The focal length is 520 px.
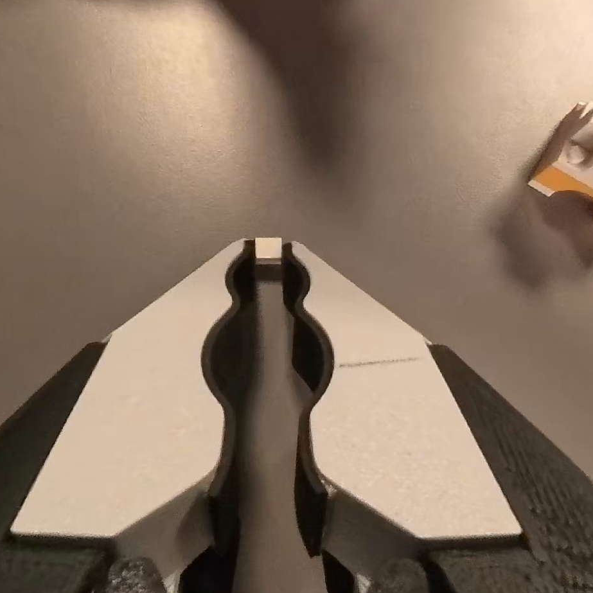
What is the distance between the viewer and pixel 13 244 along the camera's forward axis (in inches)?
5.86

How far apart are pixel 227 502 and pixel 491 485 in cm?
8.1

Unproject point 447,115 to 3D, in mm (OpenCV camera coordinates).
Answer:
(49, -60, 175)

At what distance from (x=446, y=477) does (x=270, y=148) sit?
121 mm

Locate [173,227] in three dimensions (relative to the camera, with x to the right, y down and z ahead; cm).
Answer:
(-3.9, -2.1, 15.6)

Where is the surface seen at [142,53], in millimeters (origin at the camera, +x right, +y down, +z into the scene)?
(-52, -81, 169)

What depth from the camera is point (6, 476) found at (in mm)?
70

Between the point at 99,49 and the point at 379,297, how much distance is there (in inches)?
4.83

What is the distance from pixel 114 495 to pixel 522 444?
5.9 centimetres

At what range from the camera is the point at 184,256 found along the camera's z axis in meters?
0.154

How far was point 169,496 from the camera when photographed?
0.068 meters

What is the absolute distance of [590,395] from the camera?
0.514 ft

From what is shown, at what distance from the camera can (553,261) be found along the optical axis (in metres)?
0.166

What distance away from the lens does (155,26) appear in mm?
172

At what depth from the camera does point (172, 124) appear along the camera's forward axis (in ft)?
0.538

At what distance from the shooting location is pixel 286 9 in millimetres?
179
